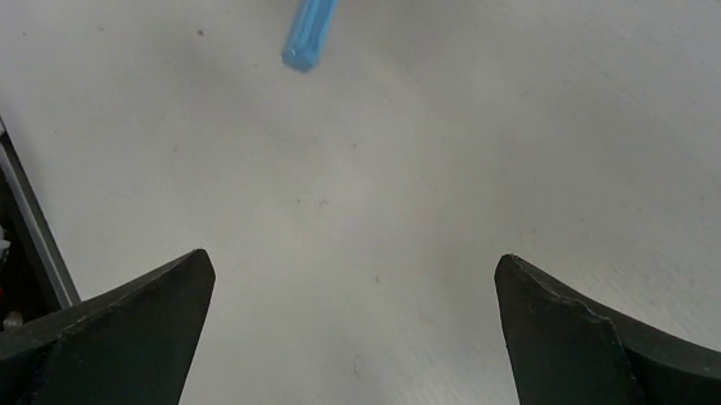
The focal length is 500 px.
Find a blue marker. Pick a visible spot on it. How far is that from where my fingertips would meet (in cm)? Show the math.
Where the fingertips would meet: at (353, 266), depth ≈ 14.9 cm
Blue marker: at (301, 55), depth ≈ 19.4 cm
Ahead = object depth − fingertip depth = 19.4 − 14.9 = 4.5 cm
Right of the fingertips ≈ -2.2 cm
Down from the fingertips ≈ -7.7 cm
Total distance = √(ahead² + right² + down²) = √(4.5² + (-2.2)² + (-7.7)²) = 9.2 cm
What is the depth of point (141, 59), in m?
0.439
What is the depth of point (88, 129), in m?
0.439
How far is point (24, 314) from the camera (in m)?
0.403
